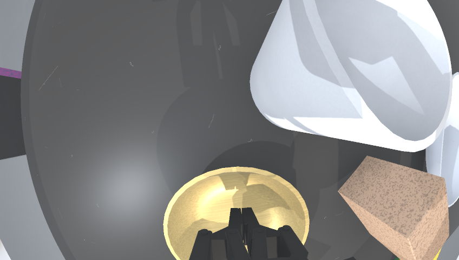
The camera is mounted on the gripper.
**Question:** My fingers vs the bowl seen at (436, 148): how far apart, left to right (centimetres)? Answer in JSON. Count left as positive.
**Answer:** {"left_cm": -19.4}

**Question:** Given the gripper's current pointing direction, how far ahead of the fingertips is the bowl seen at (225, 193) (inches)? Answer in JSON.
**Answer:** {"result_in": 0.5}

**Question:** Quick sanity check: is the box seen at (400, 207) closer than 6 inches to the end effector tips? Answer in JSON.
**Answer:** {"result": true}

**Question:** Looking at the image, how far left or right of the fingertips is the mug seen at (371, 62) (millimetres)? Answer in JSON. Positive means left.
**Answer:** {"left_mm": -74}

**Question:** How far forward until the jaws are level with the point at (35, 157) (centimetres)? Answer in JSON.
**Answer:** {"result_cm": 2.2}

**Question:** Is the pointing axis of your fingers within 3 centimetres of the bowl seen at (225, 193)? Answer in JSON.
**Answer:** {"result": true}

